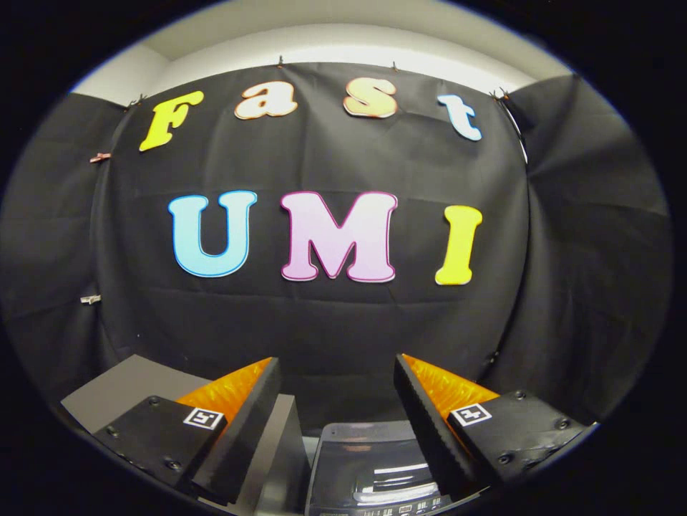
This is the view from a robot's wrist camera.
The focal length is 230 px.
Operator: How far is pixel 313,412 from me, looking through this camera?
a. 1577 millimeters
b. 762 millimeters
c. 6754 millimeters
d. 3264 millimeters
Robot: b
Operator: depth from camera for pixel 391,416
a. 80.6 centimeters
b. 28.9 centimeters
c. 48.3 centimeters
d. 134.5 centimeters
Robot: a
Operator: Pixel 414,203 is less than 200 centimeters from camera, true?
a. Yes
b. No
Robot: a
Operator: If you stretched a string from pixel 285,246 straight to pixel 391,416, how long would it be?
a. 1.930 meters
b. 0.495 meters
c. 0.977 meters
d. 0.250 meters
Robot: c
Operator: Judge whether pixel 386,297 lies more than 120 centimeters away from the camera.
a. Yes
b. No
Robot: b
